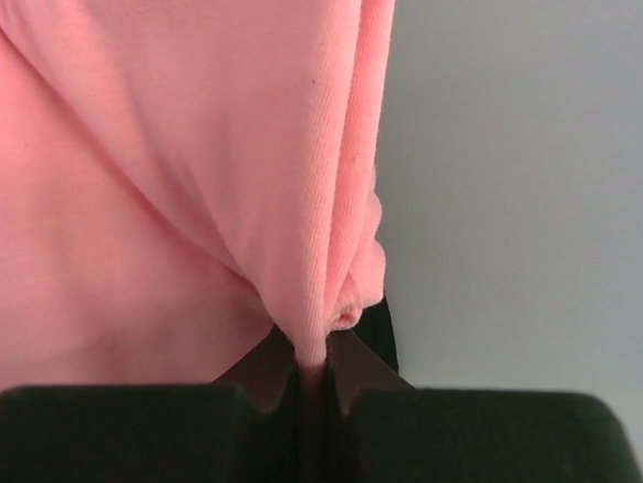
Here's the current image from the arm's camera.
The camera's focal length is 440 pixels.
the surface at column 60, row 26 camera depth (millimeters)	144
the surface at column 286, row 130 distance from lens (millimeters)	115
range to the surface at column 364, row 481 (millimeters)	30
